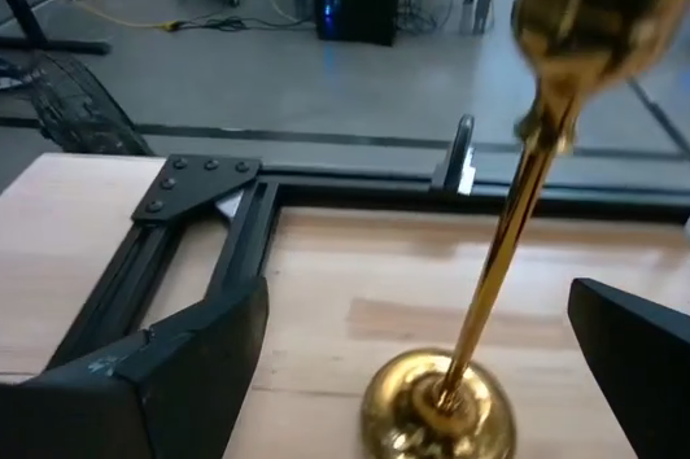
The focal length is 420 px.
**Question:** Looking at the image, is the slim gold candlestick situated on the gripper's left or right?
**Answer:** Should be right.

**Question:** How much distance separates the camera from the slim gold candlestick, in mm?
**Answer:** Close to 58 mm.

